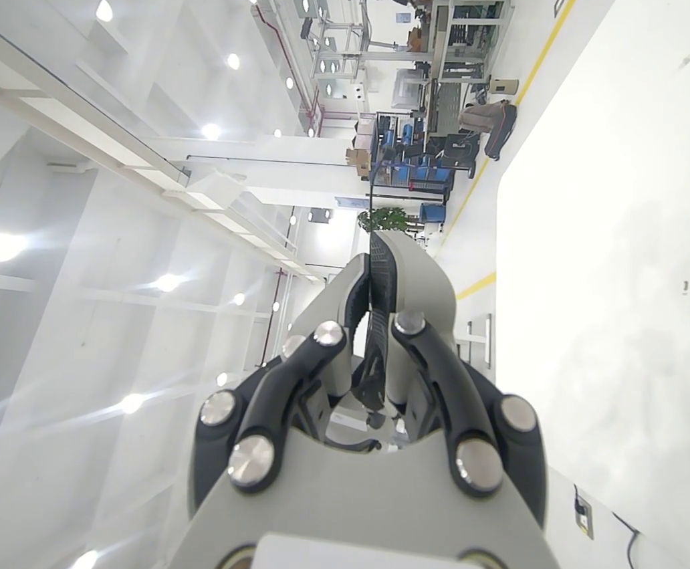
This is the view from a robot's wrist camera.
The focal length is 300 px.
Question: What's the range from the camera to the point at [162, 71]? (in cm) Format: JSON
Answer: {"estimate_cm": 433.7}

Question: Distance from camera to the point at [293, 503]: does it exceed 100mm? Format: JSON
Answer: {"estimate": false}

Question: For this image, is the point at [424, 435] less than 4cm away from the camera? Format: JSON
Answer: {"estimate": false}

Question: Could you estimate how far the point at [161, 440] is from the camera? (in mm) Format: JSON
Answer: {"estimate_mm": 5434}

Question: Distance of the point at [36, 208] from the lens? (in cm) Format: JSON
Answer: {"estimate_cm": 380.1}

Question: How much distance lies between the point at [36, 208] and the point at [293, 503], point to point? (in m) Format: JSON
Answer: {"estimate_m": 5.323}

